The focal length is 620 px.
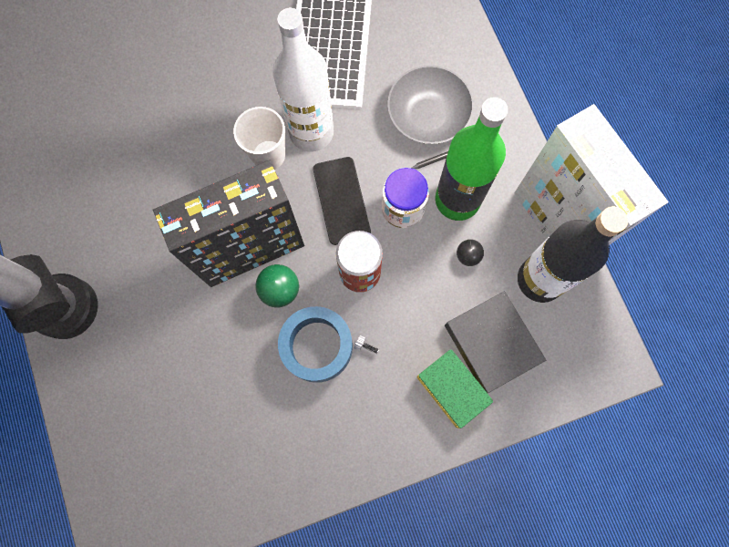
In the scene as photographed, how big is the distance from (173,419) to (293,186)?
41.4 centimetres

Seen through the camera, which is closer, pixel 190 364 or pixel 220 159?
pixel 190 364

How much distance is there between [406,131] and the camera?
103.0 cm

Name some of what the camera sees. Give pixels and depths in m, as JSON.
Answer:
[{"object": "bowl", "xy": [430, 104], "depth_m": 1.057}, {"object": "bottle", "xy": [472, 163], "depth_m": 0.815}, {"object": "phone", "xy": [341, 198], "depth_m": 1.014}, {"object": "jar", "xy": [405, 198], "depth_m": 0.922}]

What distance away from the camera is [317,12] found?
1.085m

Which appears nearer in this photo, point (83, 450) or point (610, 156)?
point (610, 156)

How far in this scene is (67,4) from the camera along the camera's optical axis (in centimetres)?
111.0

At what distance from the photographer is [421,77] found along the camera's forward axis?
3.429 ft

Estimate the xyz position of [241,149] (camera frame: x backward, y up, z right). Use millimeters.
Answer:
(-1043, 207, -207)

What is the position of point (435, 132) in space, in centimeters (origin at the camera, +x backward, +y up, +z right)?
(-104.4, 23.7, 11.9)

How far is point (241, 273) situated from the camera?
0.986 m

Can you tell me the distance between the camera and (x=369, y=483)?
91.9 centimetres

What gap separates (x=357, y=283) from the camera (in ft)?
3.006

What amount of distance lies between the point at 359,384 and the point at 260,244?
0.261 meters

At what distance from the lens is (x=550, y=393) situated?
3.110ft

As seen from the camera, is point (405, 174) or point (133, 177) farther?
point (133, 177)

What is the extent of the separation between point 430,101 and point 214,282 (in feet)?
1.545

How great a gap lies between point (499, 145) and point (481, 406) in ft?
1.225
